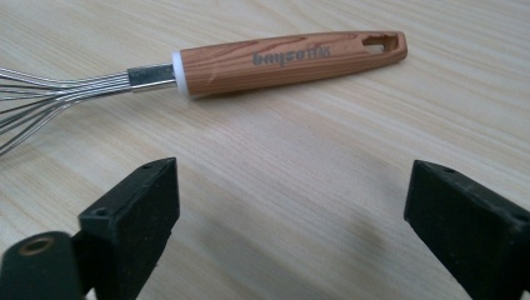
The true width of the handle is 22 mm.
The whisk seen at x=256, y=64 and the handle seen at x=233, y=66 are 11 mm apart.
